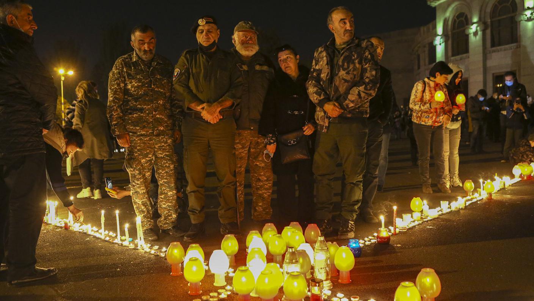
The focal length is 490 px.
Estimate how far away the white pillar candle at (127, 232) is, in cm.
526.2
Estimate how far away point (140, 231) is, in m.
5.020
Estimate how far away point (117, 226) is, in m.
5.352
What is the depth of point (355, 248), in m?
4.387
